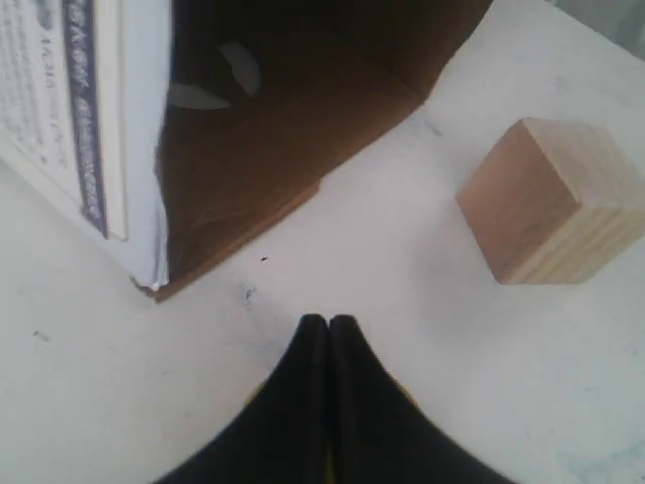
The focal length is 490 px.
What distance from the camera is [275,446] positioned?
67 mm

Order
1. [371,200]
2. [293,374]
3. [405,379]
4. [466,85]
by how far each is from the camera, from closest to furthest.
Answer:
[293,374], [405,379], [371,200], [466,85]

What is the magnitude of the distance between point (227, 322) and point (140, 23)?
119 mm

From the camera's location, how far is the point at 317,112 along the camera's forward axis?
0.288 m

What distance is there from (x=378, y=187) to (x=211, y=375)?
0.139 m

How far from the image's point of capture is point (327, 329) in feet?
0.351

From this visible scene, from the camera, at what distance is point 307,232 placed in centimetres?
23.1

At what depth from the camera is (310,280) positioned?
0.213m

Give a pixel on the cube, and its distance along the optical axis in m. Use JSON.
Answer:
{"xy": [549, 202], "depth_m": 0.218}

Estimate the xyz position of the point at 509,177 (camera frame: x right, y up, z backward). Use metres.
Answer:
(0.091, 0.020, -0.240)

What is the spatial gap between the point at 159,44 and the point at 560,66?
0.466m

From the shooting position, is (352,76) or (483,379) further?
(352,76)

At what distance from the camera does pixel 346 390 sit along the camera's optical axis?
0.274 feet

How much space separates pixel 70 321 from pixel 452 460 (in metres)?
0.150

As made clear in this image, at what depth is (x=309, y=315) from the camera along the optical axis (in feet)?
0.382

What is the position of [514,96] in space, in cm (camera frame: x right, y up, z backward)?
(15.4, 9.8, -39.7)

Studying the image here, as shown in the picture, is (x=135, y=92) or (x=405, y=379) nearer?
(x=135, y=92)

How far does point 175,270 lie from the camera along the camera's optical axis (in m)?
0.189
